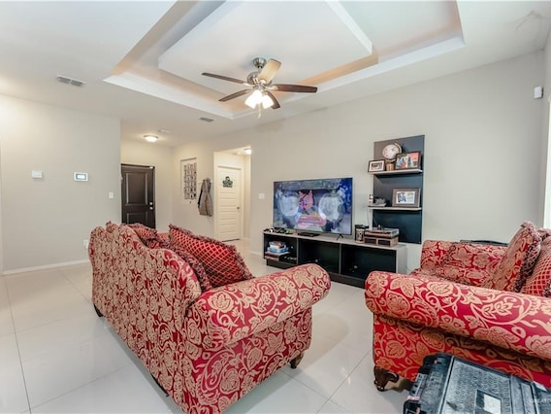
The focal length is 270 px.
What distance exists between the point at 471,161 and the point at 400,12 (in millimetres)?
1795

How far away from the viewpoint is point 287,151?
4.76 meters

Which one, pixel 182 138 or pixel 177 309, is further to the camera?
pixel 182 138

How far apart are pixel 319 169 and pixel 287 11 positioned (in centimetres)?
250

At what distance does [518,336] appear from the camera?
1.01m

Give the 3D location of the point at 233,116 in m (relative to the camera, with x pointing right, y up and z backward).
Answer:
(-0.77, 1.66, -4.89)

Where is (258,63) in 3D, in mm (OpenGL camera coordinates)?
(-179, 1526, -2843)

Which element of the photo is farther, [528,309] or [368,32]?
[368,32]

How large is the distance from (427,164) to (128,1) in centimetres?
343

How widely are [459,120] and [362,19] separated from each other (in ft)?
5.41

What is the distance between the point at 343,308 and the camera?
9.08ft

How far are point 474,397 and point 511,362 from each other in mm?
413

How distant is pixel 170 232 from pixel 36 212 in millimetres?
3841

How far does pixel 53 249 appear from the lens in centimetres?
425

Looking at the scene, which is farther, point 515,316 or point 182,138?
point 182,138

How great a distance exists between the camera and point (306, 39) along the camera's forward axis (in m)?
2.47

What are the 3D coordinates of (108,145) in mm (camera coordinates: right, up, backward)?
(-2989, 1101, -4757)

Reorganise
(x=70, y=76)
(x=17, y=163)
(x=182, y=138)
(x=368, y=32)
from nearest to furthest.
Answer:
(x=368, y=32) < (x=70, y=76) < (x=17, y=163) < (x=182, y=138)

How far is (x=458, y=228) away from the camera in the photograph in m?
3.14

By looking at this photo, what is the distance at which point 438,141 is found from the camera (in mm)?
3246

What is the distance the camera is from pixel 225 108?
4.77 metres

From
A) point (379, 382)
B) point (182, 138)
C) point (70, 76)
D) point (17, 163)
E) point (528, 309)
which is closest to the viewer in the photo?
point (528, 309)

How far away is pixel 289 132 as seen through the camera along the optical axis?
4724 mm
